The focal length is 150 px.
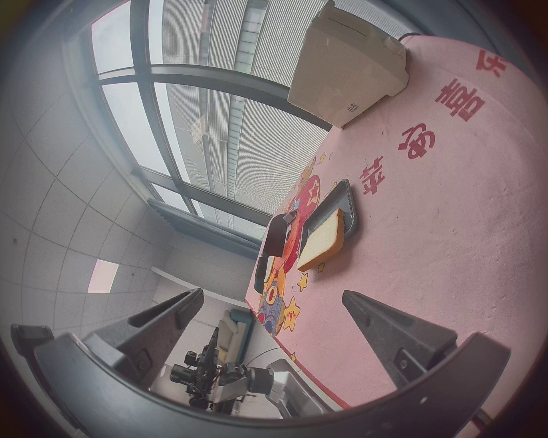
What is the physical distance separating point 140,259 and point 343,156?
3.837 m

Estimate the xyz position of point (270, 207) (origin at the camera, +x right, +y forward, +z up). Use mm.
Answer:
(-45, 1616, 125)

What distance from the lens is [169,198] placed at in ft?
8.336

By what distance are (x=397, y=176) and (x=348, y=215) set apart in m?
0.085

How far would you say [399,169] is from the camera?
0.127 m

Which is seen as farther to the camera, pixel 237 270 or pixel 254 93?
pixel 237 270

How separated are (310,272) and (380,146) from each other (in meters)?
0.227

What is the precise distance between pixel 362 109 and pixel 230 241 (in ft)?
8.697

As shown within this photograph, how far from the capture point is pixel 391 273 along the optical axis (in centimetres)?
10.1

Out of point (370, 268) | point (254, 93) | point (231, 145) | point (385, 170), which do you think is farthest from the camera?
point (231, 145)

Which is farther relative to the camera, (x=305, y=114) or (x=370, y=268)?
(x=305, y=114)

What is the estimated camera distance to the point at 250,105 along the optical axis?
2.190 ft

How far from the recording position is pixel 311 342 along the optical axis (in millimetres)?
158

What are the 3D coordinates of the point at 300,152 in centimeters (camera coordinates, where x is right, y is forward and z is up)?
(17.1, 89.3, 42.3)

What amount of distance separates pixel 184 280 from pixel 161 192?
2.451m

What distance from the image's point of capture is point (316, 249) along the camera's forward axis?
0.656ft

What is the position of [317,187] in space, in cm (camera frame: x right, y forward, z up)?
(11.3, 37.2, 8.2)

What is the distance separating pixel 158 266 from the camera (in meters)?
3.206

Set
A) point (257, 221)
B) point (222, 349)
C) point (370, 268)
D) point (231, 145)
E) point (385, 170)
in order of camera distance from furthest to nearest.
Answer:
point (222, 349) > point (257, 221) > point (231, 145) > point (385, 170) > point (370, 268)

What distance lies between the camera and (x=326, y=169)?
35.1cm

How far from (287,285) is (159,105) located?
1410mm

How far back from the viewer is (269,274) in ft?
1.671

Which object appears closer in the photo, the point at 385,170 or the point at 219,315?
the point at 385,170
